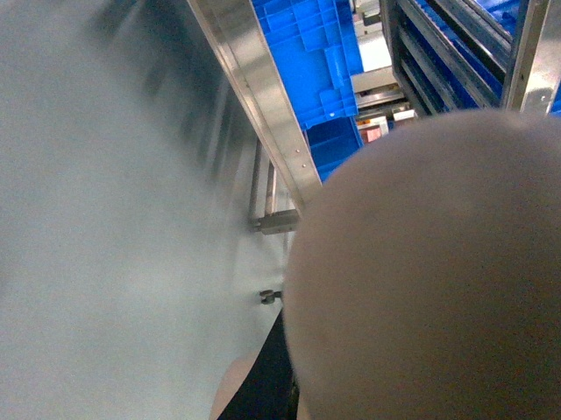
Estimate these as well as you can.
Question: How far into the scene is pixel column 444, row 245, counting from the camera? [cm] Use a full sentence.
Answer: Relative to the camera, pixel column 444, row 245 sits at a depth of 6.3 cm.

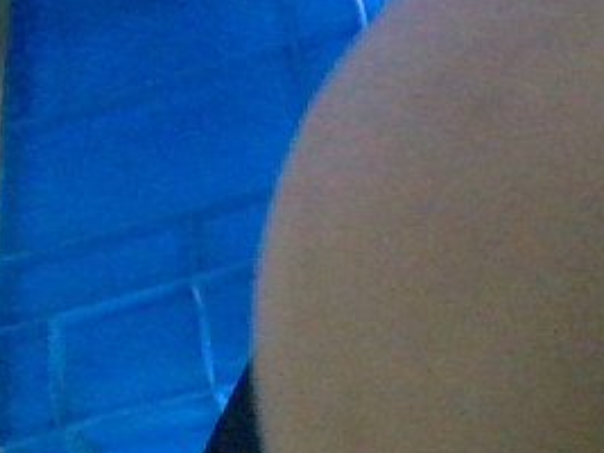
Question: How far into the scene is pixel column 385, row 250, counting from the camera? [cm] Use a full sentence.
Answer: Relative to the camera, pixel column 385, row 250 sits at a depth of 6.6 cm.

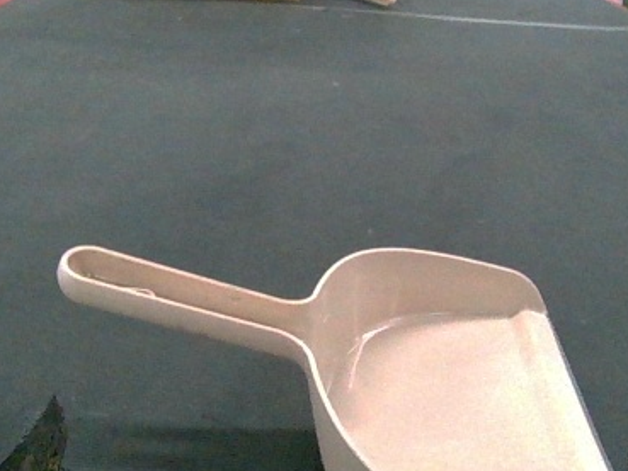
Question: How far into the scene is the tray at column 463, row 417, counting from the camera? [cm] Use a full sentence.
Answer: Relative to the camera, the tray at column 463, row 417 sits at a depth of 38.4 cm.

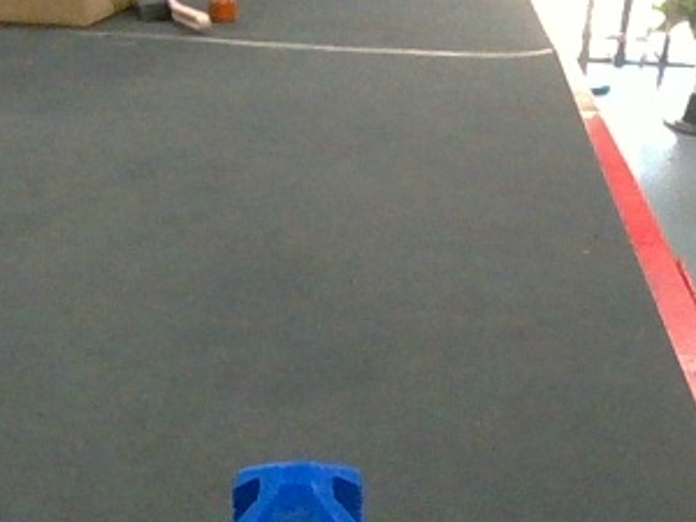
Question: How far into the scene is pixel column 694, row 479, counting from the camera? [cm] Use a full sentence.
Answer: Relative to the camera, pixel column 694, row 479 sits at a depth of 45.5 cm.

